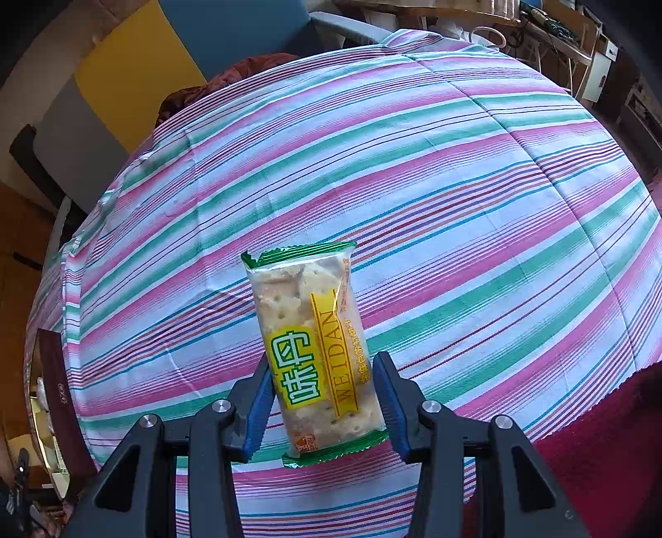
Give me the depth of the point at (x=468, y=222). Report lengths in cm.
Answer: Depth: 16.0 cm.
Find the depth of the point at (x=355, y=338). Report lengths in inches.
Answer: 4.4 in, roughly.
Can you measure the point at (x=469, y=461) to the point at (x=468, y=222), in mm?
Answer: My estimate is 164 mm.
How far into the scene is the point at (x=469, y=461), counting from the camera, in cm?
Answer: That's 11.3 cm.
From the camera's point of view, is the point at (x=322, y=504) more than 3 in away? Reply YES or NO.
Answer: YES
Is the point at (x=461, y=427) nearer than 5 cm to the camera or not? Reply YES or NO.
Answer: NO
